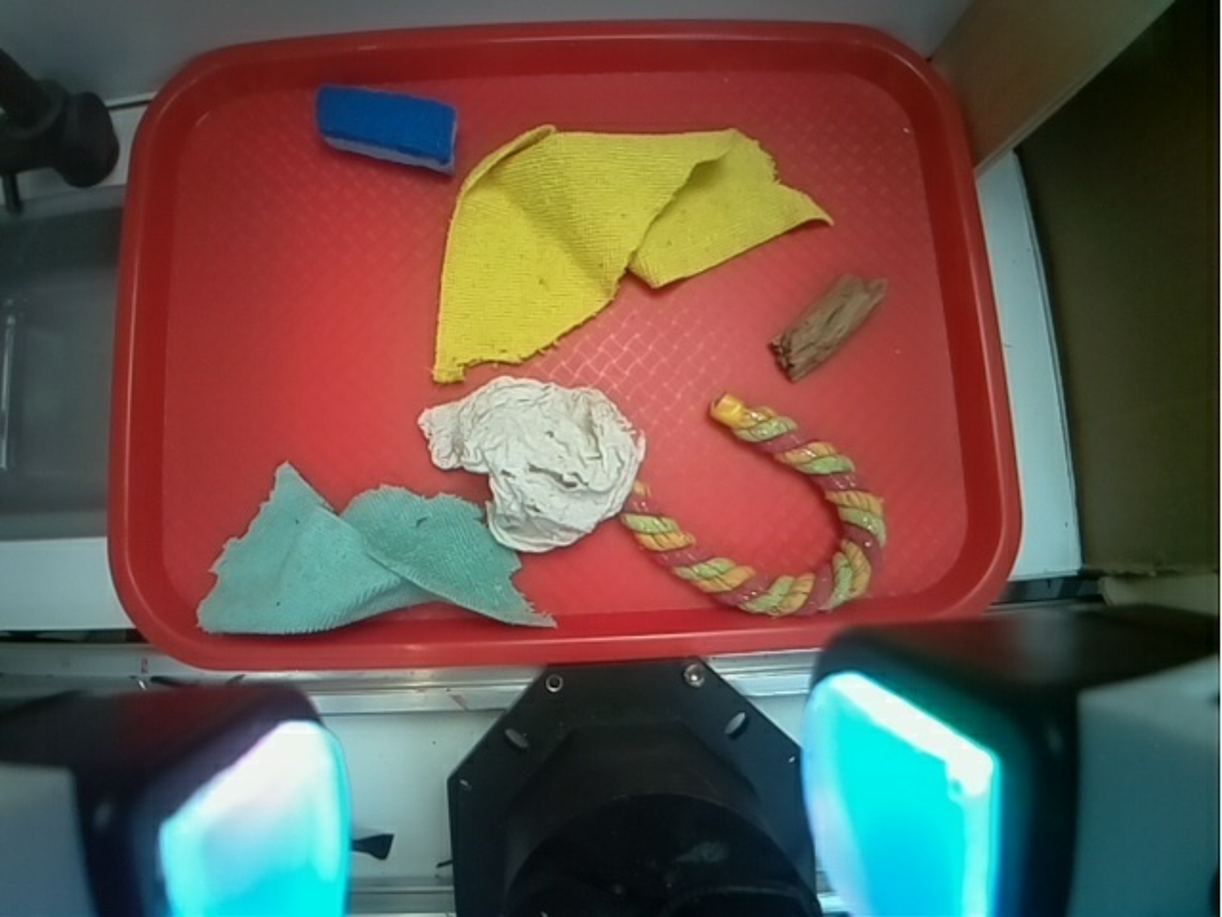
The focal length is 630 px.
Direction check: does moving the teal cloth at (354,558) to the tray at (575,58) mean going left or right in the image?
=> Right.
Is the sponge wider than a width of 2cm?
=> Yep.
The yellow cloth at (575,237) stays where it is. Does the sponge need to be moved left or right to reach it?
=> Right.
Move the chip, not the camera: which way, horizontally, gets it centred in the image?
=> Left.
If the yellow cloth at (575,237) were slid to the tray at (575,58), which way would it move in the image, down or up?
=> Up.
To get to the chip, what vertical direction in the photo does the sponge need to move in?
=> Down.
Is the chip narrow enough to fit between gripper fingers that open to 1cm?
=> Nope.
To get to the teal cloth at (354,558), does the yellow cloth at (575,237) need to travel up or down in the frame?
=> Down.
